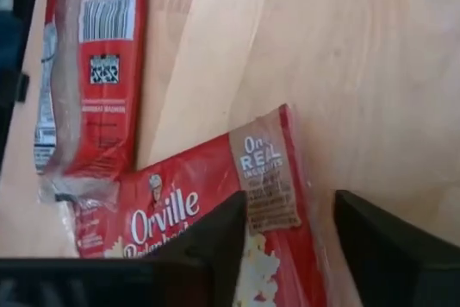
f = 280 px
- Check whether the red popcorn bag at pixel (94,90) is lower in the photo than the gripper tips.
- No.
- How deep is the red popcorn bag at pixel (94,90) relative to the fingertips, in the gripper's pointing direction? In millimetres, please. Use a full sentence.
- The red popcorn bag at pixel (94,90) lies ahead of the gripper tips, along the gripper axis, by 63 millimetres.
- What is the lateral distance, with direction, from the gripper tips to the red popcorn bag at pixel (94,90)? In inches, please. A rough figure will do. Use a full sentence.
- The left/right gap between the gripper fingers and the red popcorn bag at pixel (94,90) measures 4 inches to the left.
